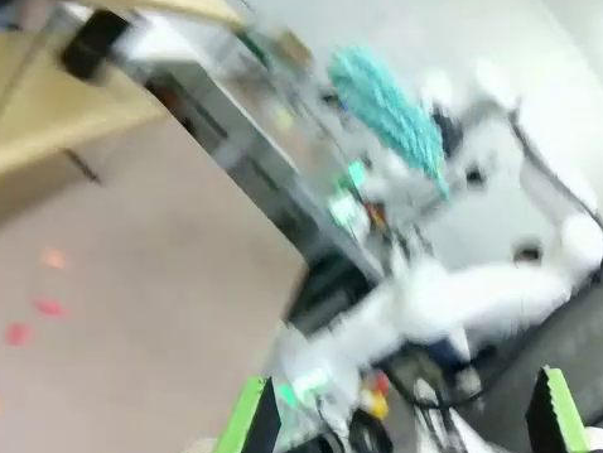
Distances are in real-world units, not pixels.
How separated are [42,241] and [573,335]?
307.9 cm

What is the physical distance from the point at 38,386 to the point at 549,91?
2625 millimetres

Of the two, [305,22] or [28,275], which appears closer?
[28,275]

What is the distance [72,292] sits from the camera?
23.00 inches

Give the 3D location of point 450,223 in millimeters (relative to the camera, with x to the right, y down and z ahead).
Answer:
(853, -21, 2519)

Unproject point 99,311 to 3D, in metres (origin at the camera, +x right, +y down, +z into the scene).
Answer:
(-0.292, 0.119, 0.607)

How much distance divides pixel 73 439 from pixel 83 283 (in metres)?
0.253

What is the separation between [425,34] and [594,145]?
3.945 feet

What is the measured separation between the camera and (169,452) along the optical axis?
1.751 feet

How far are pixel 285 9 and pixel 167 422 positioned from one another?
2097 millimetres

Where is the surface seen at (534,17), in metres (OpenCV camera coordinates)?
(1.261, -1.150, 2.081)

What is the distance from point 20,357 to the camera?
0.437 m

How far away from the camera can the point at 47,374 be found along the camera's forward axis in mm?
456

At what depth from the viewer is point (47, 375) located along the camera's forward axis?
45.6cm

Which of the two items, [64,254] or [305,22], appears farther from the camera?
[305,22]

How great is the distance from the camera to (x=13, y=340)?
44.3cm

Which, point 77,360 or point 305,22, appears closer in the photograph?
point 77,360

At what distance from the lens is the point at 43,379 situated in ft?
1.467

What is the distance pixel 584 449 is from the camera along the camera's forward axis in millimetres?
84

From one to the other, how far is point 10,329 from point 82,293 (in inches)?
6.22

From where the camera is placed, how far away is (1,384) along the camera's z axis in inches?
15.39
